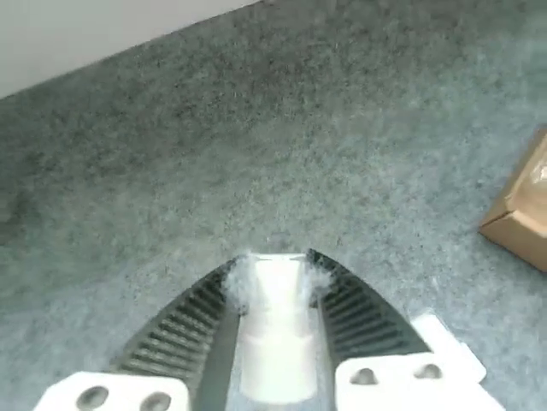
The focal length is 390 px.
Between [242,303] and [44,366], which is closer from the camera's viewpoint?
[242,303]

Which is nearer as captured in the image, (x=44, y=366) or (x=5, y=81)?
(x=44, y=366)

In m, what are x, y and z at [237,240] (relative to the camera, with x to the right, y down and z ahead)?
(-0.023, 0.022, 0.243)

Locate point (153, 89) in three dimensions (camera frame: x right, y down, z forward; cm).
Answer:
(-8.6, -8.2, 27.7)

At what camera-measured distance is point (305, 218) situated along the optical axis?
0.804 ft

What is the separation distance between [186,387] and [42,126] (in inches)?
10.23

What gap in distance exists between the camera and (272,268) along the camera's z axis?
0.116 meters

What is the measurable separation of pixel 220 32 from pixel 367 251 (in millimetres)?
191

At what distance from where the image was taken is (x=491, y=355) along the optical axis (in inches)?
8.56

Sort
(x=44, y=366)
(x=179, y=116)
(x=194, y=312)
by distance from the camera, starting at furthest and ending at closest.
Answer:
1. (x=179, y=116)
2. (x=44, y=366)
3. (x=194, y=312)

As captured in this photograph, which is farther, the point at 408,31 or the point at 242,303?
the point at 408,31

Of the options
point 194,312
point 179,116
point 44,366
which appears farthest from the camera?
point 179,116

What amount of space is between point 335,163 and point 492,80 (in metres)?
0.125

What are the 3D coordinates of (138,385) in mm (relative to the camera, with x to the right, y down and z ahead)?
(-26, 35, 75)

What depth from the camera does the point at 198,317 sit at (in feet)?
0.335

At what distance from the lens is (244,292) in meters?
0.115

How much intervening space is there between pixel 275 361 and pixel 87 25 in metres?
0.263

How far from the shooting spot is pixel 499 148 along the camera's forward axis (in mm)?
252

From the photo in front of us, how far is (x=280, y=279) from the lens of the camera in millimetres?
114

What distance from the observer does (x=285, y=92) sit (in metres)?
0.271

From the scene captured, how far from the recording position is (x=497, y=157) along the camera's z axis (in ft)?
0.822

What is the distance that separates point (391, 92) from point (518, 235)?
122mm

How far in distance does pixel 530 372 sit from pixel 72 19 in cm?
35.5
